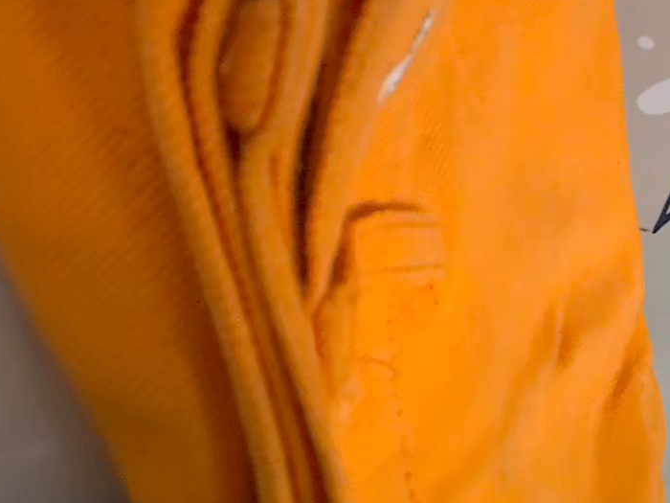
Input: What's the distance from my viewpoint to point x=662, y=145 (centimeters)? No need to be exact. Tell me briefly.
Output: Maybe 35 cm.
Input: I'm trying to figure out if point x=573, y=242 or point x=421, y=401 is closer to the camera. Which? Answer in a sentence.
Output: Point x=421, y=401 sits closer.
Input: So how far away from us is point x=532, y=194 in this picture (centimeters)? No need to be exact. Answer in a sentence.
Output: The camera is 19 cm from point x=532, y=194.
Input: What's the camera depth reading for point x=439, y=206 (centimeters)? No need to be exact. Tell me briefly.
Output: Looks like 14 cm.
Input: Work out whether point x=329, y=475 or point x=441, y=338 is the more distant one. Answer in a sentence.
Output: My answer is point x=441, y=338.
